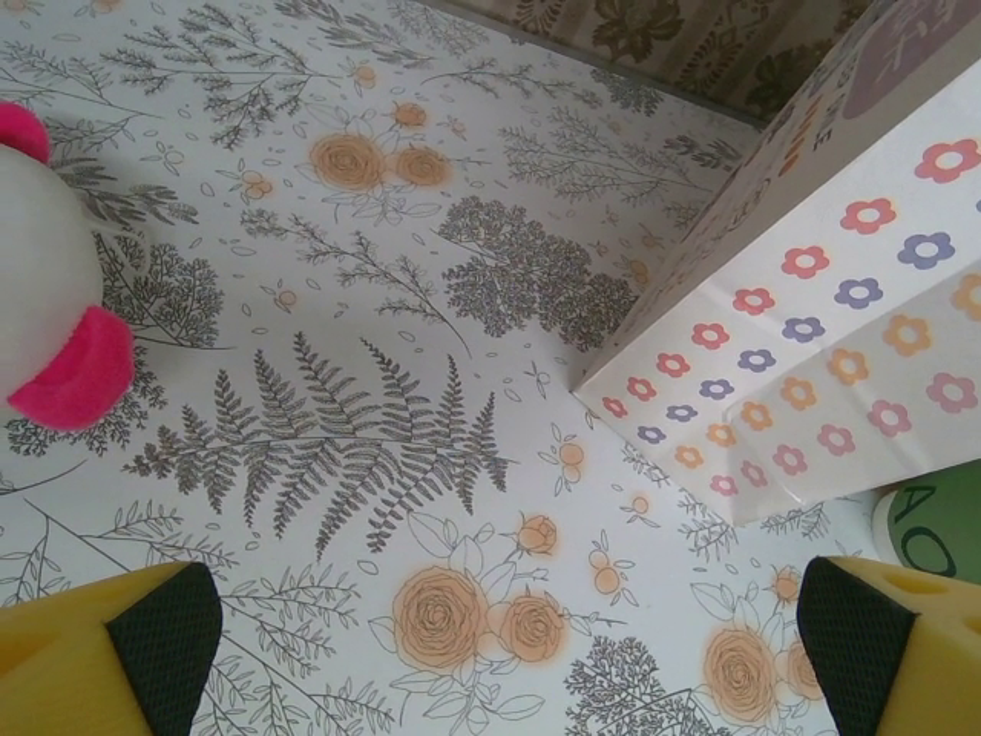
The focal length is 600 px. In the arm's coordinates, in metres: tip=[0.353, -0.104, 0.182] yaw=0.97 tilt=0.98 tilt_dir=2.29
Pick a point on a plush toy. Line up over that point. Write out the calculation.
Plush toy: pixel (66, 348)
Spot straight below the gripper: (361, 643)
Gap right in the picture ≈ -0.111 m
Gap up in the picture ≈ 0.083 m
Picture right, in the arm's axes = (cos(yaw), sin(yaw)) = (cos(0.97), sin(0.97)) = (0.565, 0.825)
Picture up, in the arm's axes = (-sin(yaw), cos(yaw)) = (-0.825, 0.565)
Move = gap right × picture right + gap up × picture up = -0.111 × (0.565, 0.825) + 0.083 × (-0.825, 0.565) = (-0.131, -0.045) m
Goal = tip + move = (0.353, -0.104) + (-0.131, -0.045) = (0.222, -0.149) m
Length of the move = √((-0.131)² + (-0.045)²) = 0.139 m
Lined up already (within 0.02 m)? 0.139 ≥ 0.02, so no
